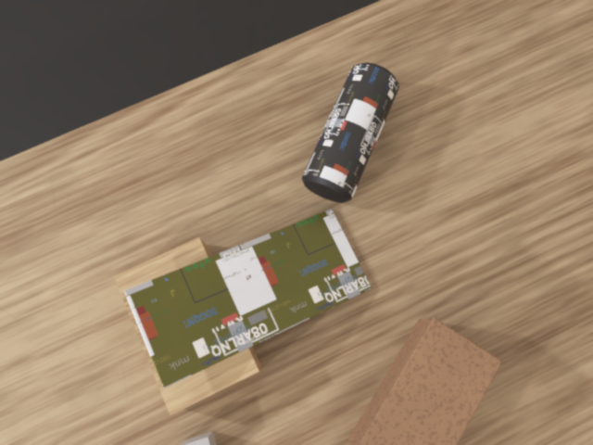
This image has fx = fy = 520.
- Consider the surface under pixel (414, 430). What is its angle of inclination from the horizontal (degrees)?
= 0
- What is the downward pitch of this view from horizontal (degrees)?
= 78
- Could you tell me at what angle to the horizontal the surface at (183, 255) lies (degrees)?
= 0
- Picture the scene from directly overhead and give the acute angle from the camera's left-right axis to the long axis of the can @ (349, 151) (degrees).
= 66
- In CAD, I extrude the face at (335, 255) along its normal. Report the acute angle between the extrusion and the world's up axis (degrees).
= 18
